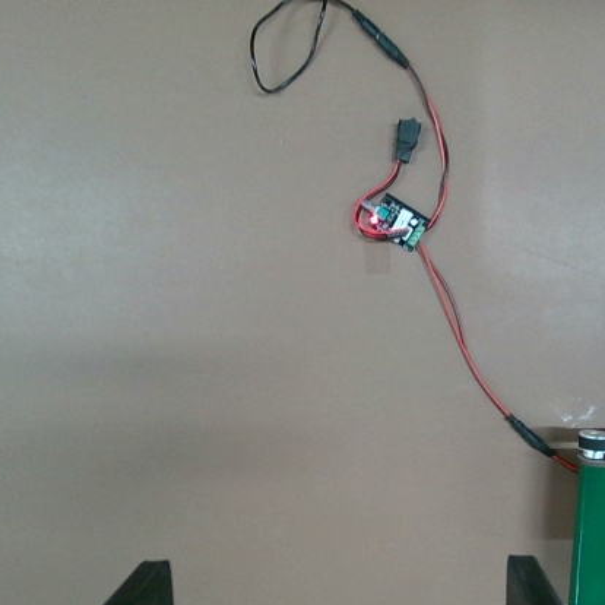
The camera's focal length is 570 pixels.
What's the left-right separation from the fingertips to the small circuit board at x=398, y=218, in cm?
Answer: 2.8 cm right
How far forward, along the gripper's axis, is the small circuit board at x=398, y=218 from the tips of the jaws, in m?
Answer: about 0.380 m
